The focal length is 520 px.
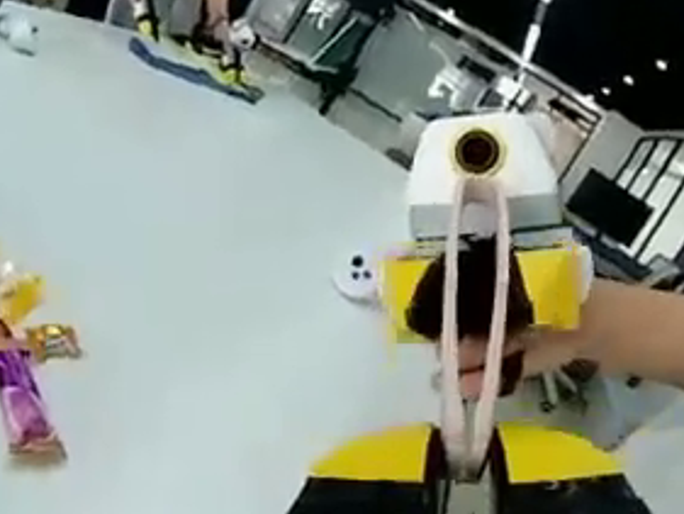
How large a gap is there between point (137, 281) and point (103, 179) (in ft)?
0.619

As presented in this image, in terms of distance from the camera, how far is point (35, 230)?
0.419 meters

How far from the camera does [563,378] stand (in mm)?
2485

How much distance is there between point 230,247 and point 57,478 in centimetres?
39.7

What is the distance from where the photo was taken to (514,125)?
0.805 ft

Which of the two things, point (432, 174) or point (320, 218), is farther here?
point (320, 218)

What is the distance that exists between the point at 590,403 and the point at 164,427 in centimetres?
261.1

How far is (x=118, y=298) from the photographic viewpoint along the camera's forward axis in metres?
0.420

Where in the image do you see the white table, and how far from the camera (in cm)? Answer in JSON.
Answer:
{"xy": [205, 315], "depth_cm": 47.3}

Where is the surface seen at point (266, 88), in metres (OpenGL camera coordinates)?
(-0.275, 0.564, -1.700)

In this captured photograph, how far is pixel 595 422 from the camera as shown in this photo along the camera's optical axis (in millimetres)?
2308

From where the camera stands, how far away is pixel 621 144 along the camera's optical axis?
17.693 feet

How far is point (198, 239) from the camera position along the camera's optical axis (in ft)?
1.932

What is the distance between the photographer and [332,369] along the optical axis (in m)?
0.508

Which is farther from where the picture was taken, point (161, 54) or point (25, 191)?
point (161, 54)

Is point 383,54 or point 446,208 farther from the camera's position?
point 383,54

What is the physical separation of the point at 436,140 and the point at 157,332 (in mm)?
291

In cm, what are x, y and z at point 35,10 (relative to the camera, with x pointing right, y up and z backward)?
(-75.6, 51.9, -95.1)
